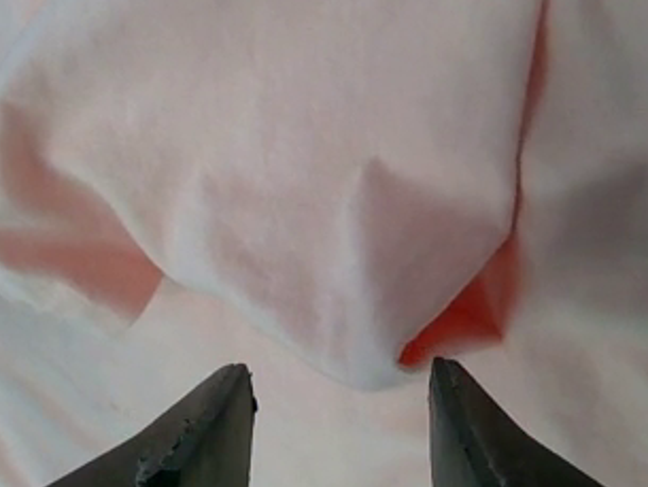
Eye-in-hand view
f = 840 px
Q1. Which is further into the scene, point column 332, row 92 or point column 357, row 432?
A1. point column 357, row 432

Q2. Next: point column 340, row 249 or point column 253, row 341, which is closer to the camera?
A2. point column 340, row 249

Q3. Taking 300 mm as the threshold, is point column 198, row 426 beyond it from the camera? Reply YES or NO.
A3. NO

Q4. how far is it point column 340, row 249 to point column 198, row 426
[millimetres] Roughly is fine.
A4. 78

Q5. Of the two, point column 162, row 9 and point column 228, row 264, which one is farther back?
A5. point column 228, row 264

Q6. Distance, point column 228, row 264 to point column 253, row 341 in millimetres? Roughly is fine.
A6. 60

